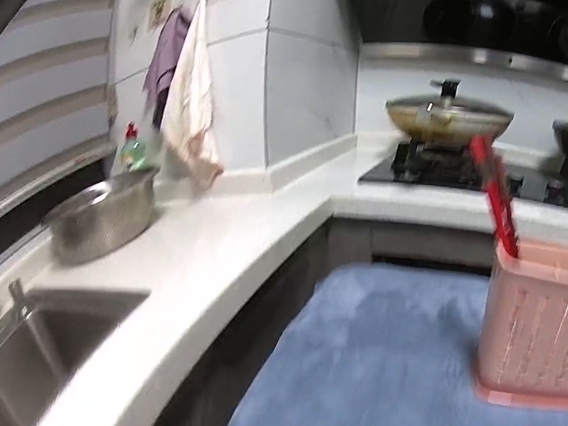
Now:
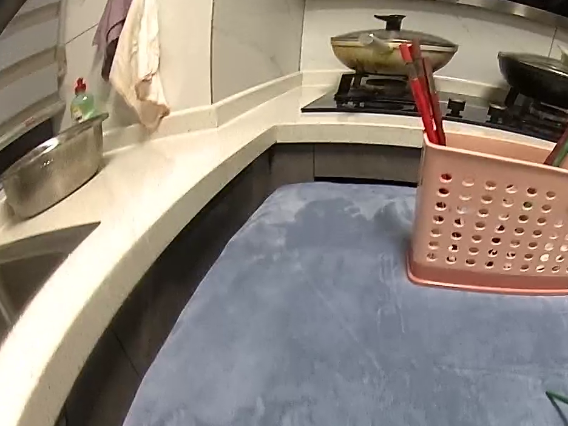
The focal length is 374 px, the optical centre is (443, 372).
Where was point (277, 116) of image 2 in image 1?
[333, 183]
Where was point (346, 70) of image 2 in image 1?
[402, 137]
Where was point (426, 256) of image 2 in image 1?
[496, 374]
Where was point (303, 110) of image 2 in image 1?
[360, 180]
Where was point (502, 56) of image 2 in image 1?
[557, 127]
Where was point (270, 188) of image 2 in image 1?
[327, 265]
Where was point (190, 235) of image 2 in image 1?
[245, 317]
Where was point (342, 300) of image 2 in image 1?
[408, 415]
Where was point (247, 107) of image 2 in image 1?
[302, 171]
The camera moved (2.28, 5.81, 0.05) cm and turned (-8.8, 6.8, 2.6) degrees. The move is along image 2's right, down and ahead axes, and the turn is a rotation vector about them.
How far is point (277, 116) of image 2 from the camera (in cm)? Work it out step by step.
Same point in image 1: (333, 183)
Lens distortion: too large to triangulate
Estimated depth ≈ 58.3 cm
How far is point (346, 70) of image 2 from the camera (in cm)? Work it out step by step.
Same point in image 1: (402, 137)
Lens distortion: too large to triangulate
Estimated depth ≈ 87.4 cm
